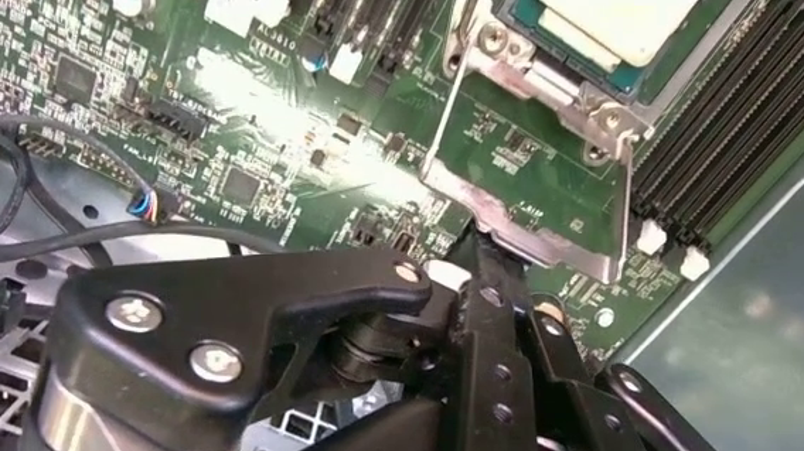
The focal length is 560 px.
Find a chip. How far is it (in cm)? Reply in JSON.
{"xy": [74, 81], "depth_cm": 17.7}
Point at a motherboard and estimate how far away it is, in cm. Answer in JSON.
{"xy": [599, 112], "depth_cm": 17.8}
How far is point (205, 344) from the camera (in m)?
0.071
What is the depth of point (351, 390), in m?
0.110
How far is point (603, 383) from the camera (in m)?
0.120
